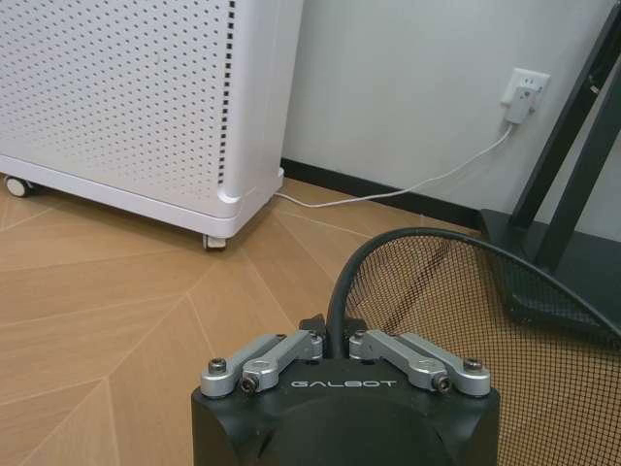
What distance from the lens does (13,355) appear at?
1.643ft

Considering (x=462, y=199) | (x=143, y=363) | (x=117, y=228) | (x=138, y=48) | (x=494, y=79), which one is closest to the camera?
(x=143, y=363)

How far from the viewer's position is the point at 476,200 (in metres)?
1.087

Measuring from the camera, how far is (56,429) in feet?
1.416

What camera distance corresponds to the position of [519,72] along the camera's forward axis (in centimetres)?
92.0

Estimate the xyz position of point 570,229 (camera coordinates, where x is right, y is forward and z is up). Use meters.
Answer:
(0.506, 0.740, 0.015)

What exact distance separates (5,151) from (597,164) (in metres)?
1.163

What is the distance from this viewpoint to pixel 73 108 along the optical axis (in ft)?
2.240

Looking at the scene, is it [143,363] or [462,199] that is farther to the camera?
[462,199]

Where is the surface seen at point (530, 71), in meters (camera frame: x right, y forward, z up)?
(0.527, 0.913, 0.402)

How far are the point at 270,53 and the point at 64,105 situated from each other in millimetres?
386

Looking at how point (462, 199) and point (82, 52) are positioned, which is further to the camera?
point (462, 199)

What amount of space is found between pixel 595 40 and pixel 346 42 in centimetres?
57.4

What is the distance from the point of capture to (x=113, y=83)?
0.640m

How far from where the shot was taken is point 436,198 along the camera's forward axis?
1.115 m

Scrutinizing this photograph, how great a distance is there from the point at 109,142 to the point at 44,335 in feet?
1.158

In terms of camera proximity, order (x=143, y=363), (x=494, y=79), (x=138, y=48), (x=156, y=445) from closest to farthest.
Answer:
(x=156, y=445)
(x=143, y=363)
(x=138, y=48)
(x=494, y=79)

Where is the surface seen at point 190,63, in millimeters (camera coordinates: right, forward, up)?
(-191, 592, 272)

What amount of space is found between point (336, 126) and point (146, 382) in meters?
0.846

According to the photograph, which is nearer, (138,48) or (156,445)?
(156,445)

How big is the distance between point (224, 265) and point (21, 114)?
1.578ft

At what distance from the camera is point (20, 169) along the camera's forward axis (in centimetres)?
78.2

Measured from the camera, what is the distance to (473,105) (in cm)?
98.4
